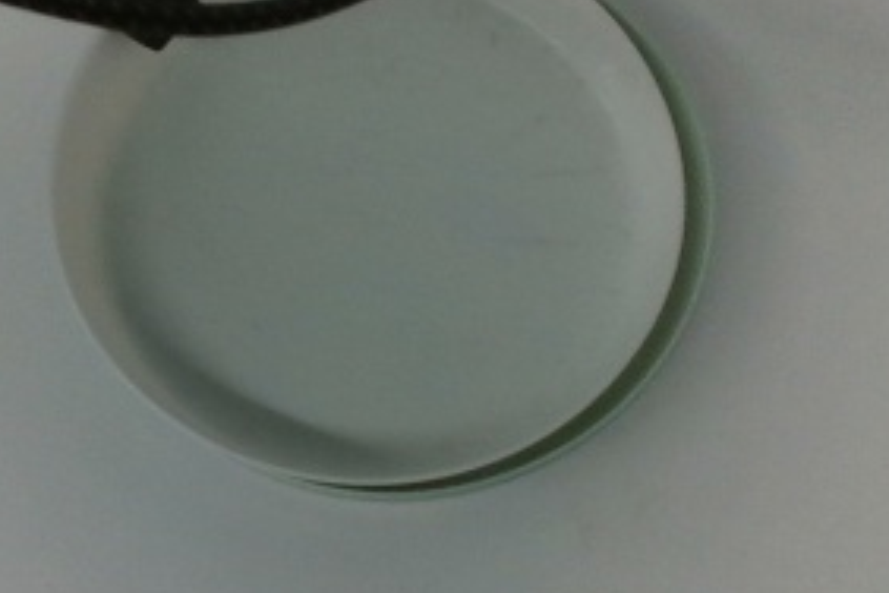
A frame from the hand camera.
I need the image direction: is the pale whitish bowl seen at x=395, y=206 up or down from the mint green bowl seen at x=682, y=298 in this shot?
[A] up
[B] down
A
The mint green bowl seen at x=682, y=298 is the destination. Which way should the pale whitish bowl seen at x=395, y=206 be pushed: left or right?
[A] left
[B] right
B
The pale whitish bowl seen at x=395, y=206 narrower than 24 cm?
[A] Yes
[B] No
A
